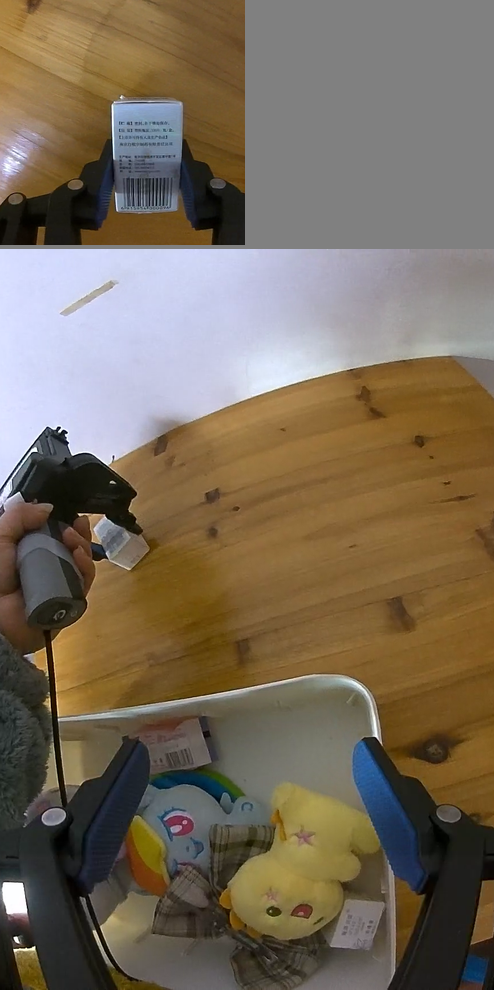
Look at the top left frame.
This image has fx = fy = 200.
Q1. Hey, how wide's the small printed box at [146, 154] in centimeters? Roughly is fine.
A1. 3cm

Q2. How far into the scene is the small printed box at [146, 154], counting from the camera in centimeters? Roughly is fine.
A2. 10cm

